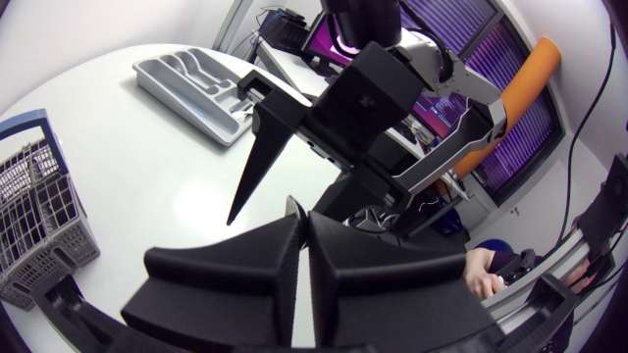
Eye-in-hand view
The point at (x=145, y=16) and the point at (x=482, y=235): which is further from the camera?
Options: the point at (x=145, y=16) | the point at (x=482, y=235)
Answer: the point at (x=482, y=235)
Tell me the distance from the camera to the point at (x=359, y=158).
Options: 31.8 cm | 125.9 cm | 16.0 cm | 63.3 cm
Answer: 16.0 cm
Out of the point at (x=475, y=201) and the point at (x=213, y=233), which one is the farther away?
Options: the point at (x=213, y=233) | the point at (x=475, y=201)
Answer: the point at (x=475, y=201)
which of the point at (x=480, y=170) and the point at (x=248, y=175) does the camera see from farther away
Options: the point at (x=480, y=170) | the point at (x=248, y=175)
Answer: the point at (x=480, y=170)
